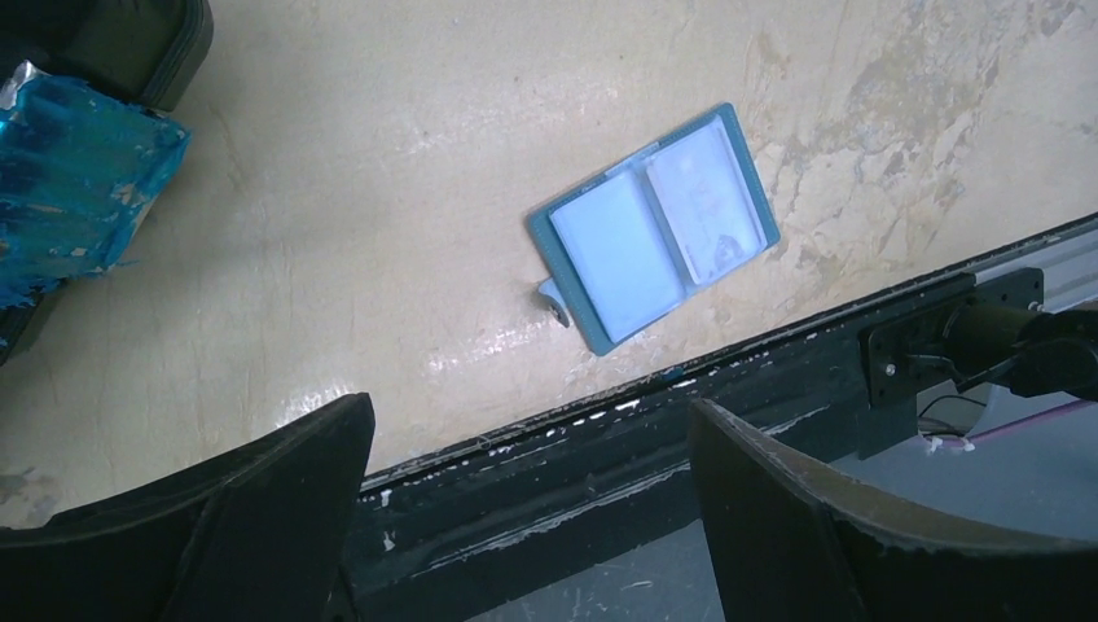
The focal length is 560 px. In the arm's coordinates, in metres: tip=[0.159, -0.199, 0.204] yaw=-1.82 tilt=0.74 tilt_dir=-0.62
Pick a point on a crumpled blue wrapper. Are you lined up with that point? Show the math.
Crumpled blue wrapper: pixel (65, 195)
Spot straight below the gripper: (437, 304)
Error right in the image ≈ -0.127 m
Error up in the image ≈ 0.055 m
Image right, in the arm's axes = (cos(yaw), sin(yaw)) = (cos(-1.82), sin(-1.82)) = (-0.247, -0.969)
Image up, in the arm's axes = (-sin(yaw), cos(yaw)) = (0.969, -0.247)
Move = error right * image right + error up * image up = -0.127 * (-0.247, -0.969) + 0.055 * (0.969, -0.247) = (0.085, 0.109) m
New position = tip + move = (0.159, -0.199) + (0.085, 0.109) = (0.244, -0.090) m
Distance to move = sqrt(0.085^2 + 0.109^2) = 0.138 m
Lined up (within 0.02 m)? 0.138 >= 0.02, so no
